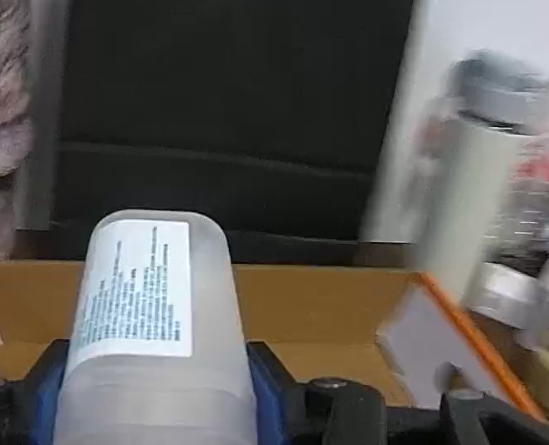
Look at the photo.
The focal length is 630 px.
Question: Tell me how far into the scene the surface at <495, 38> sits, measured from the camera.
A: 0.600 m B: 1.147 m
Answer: A

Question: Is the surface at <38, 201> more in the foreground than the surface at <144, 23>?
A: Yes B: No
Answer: B

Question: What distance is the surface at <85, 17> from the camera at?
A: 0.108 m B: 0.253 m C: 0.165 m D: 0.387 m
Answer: D

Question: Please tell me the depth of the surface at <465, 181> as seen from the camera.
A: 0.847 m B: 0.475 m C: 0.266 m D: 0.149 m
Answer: B

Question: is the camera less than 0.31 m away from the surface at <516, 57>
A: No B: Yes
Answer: A

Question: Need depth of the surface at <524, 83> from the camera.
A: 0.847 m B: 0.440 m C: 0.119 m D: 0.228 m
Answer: B

